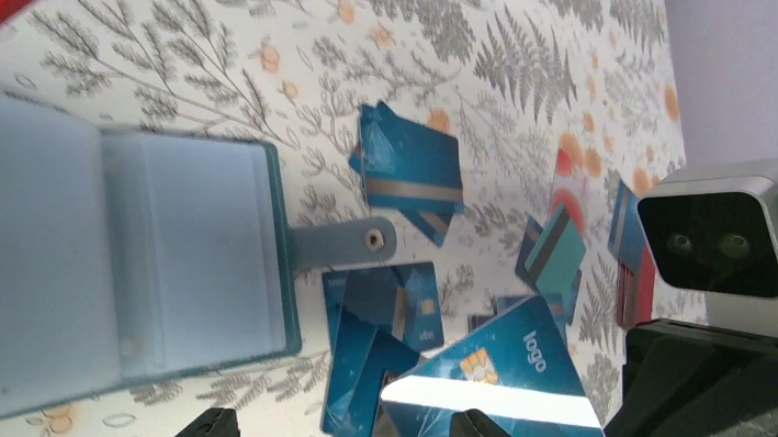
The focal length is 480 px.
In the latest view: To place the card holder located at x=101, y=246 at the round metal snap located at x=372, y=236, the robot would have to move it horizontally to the right in the image.
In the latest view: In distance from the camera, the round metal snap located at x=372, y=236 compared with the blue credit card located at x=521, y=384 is farther.
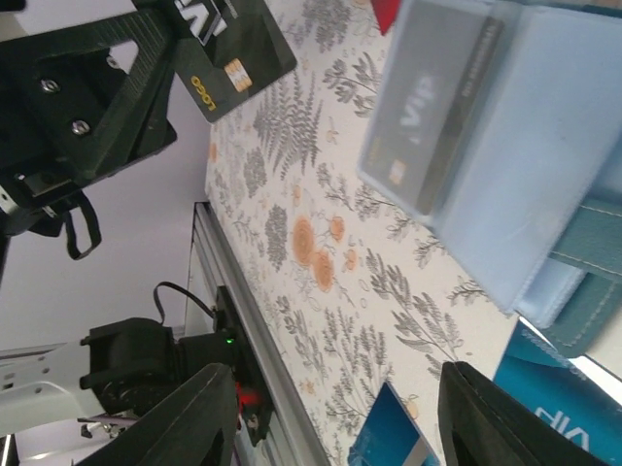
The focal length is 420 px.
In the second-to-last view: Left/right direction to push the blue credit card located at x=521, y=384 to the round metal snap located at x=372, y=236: left.
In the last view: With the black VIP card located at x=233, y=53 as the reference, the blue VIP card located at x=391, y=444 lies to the right in the picture.
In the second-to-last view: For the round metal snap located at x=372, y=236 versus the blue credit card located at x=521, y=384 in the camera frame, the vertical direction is up.
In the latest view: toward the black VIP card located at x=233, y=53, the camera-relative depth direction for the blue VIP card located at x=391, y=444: closer
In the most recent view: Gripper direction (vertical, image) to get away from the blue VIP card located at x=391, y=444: up.
